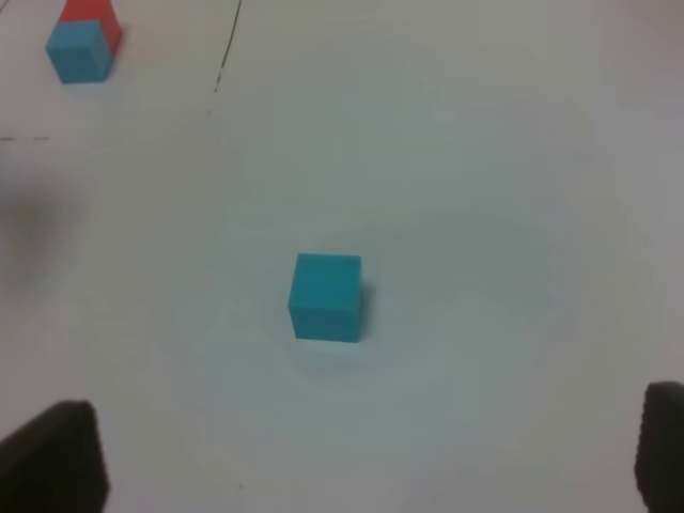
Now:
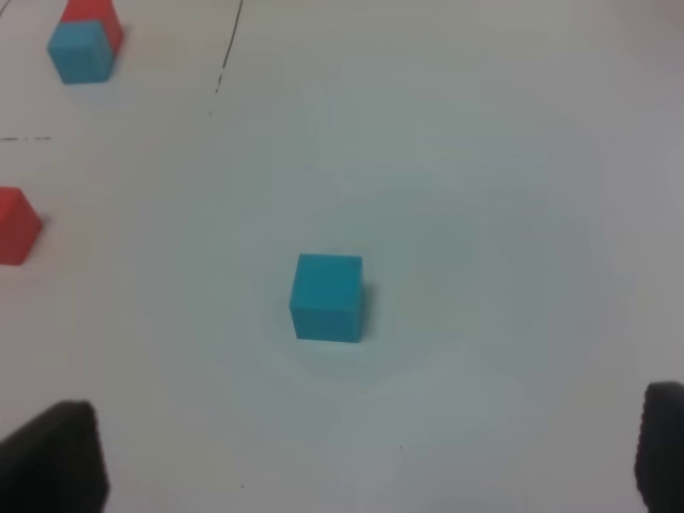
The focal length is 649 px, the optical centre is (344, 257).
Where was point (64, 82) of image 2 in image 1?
[62, 82]
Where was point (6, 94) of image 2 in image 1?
[5, 93]
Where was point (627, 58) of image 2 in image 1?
[626, 57]
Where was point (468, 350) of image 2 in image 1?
[467, 350]
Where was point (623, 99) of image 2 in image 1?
[622, 99]
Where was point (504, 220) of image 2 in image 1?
[503, 220]
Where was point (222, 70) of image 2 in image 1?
[221, 69]
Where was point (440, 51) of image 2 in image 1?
[439, 51]
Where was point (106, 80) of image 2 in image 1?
[105, 79]
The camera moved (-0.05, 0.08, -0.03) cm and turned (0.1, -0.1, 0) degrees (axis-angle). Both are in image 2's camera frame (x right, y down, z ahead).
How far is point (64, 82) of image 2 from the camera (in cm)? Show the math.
In image 1: (62, 82)
Lens distortion: small
Without the rotation = (62, 82) rotated by (-0.1, 0.1, 0) degrees = (63, 83)
Disparity in x = 63 − 64 = -1 px, too small to triangulate
Depth by eye ≈ 58.3 cm
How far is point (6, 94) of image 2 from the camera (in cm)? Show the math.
In image 1: (5, 93)
Lens distortion: small
Without the rotation = (5, 93) rotated by (-0.1, 0.1, 0) degrees = (7, 94)
Disparity in x = 7 − 6 = 1 px, too small to triangulate
Depth by eye ≈ 57.8 cm
